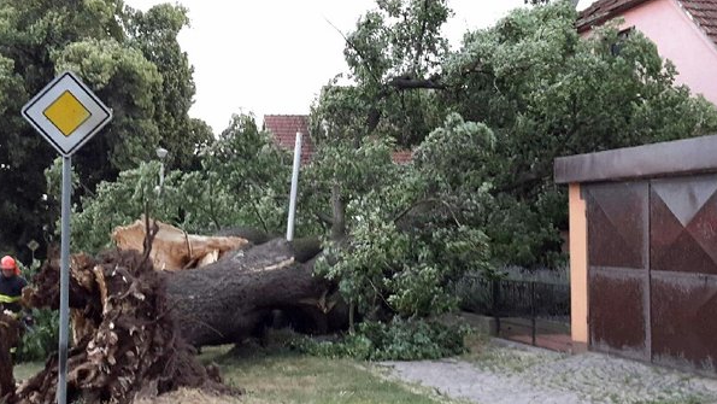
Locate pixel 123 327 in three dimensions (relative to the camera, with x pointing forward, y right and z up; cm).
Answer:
(1035, -217, -116)

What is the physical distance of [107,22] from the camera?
32234mm

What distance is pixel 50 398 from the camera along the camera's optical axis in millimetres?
9925

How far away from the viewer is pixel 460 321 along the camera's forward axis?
15.5 metres

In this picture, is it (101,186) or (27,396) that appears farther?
(101,186)

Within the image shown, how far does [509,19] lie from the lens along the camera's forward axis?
16.6 m

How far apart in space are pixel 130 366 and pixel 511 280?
829 centimetres

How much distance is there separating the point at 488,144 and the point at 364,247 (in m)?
2.69

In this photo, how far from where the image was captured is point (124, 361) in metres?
10.2

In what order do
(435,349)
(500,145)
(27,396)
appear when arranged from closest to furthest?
(27,396) < (435,349) < (500,145)

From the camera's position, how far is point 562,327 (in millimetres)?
15931

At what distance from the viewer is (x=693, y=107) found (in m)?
16.5

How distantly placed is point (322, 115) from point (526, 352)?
5347 mm

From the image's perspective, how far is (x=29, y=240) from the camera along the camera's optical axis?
33829 millimetres

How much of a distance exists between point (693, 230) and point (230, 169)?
7655 mm

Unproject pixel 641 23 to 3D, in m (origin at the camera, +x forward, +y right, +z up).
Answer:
(21.89, 5.52, 3.48)

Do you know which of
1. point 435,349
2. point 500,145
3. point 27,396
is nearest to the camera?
point 27,396

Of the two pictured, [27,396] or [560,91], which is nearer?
[27,396]

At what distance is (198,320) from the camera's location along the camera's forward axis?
12839 millimetres

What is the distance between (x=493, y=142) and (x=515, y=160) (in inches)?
68.6

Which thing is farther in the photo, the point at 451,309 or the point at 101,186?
the point at 101,186

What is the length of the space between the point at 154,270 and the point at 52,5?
2308 centimetres

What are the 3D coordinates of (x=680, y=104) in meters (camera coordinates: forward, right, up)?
(16.52, 4.74, 1.44)
